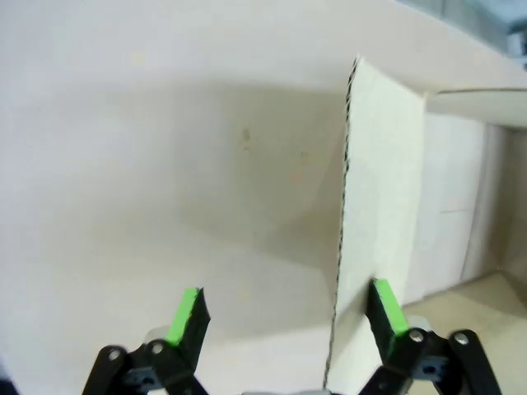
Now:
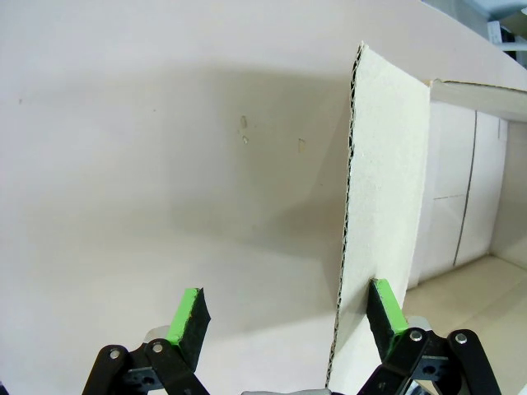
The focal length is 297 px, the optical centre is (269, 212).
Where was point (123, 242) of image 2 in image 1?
[133, 244]
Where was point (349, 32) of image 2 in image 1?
[351, 48]
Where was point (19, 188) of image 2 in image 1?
[39, 191]
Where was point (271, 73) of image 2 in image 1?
[274, 90]
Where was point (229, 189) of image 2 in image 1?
[233, 199]
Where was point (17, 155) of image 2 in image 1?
[38, 160]
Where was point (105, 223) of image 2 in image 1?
[117, 226]
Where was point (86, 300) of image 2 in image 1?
[97, 297]
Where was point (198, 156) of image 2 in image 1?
[204, 167]
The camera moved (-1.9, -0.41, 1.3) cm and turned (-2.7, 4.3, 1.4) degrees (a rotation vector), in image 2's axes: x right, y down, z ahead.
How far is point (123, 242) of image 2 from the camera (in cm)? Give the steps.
Match in image 1: (133, 244)
Lens distortion: too large to triangulate
Depth by eye: about 22.9 cm
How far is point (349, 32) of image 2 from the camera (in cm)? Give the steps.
Match in image 1: (351, 48)
Lens distortion: too large to triangulate
Depth by eye: about 24.6 cm
